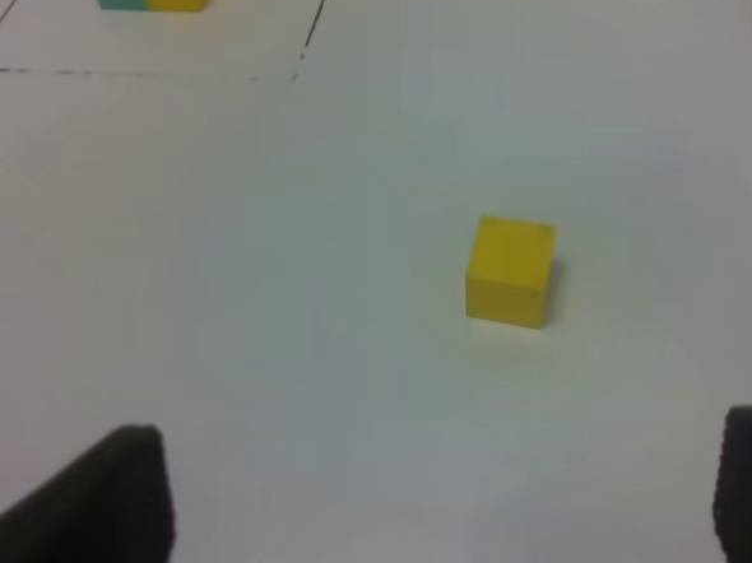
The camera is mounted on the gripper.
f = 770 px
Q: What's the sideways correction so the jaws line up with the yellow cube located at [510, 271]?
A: Right: 5.5 centimeters.
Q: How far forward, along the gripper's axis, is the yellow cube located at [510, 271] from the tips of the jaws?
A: Around 25.4 centimeters.
